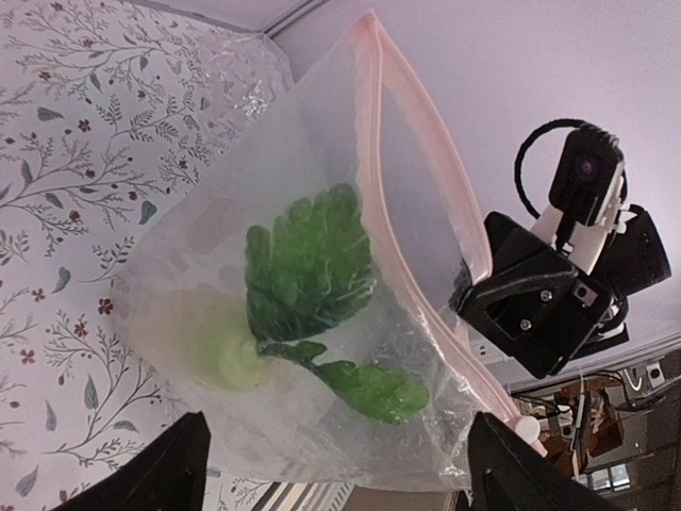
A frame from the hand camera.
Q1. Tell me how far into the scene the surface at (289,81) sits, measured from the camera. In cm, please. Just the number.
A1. 76.8

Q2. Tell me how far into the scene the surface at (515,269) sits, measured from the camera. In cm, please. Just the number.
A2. 16.8

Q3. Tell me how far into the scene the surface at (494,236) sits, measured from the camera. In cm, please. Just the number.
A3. 22.0

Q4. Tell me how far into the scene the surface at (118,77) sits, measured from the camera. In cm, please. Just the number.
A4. 37.1

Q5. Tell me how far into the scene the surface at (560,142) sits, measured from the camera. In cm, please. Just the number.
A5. 59.5

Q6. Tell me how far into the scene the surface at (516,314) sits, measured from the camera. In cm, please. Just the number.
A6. 18.8

